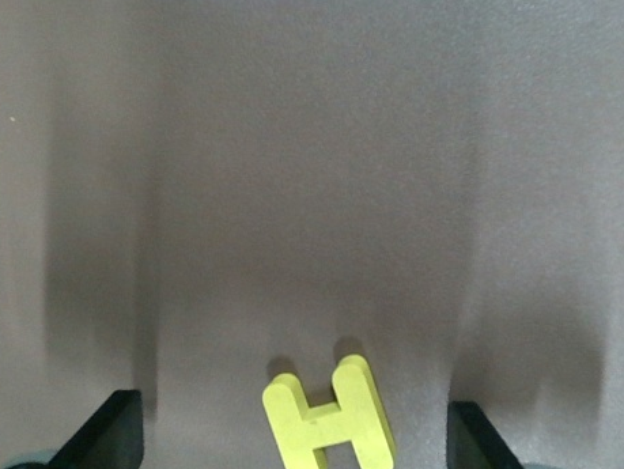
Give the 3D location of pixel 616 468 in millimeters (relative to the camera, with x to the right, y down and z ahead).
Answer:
(80, 61, 136)

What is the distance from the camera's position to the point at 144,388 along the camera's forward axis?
16.1 cm

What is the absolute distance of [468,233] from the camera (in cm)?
13.7

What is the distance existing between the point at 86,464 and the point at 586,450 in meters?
0.124

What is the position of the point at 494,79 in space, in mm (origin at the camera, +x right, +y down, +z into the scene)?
(46, -39, 131)

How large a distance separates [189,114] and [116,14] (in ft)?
0.118

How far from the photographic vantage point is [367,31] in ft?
0.447

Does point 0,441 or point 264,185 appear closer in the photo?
point 264,185

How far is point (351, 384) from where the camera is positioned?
0.459 ft

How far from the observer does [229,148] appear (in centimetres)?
14.7

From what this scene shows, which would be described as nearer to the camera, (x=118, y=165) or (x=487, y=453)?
(x=487, y=453)

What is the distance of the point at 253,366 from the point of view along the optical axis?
0.153 m

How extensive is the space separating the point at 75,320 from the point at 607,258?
152 millimetres

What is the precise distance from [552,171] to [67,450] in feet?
0.435

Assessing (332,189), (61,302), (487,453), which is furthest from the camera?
(61,302)

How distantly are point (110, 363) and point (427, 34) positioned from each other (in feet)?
0.431

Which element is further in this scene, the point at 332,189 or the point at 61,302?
the point at 61,302

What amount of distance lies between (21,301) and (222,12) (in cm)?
10.7

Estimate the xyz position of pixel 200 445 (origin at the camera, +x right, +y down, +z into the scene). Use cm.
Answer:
(-3.3, 6.3, 15.9)

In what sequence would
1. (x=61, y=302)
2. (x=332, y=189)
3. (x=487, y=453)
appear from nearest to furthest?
(x=487, y=453), (x=332, y=189), (x=61, y=302)

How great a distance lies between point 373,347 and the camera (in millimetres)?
145

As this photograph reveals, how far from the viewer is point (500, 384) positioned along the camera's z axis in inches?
5.49

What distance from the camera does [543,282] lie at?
13.4 cm
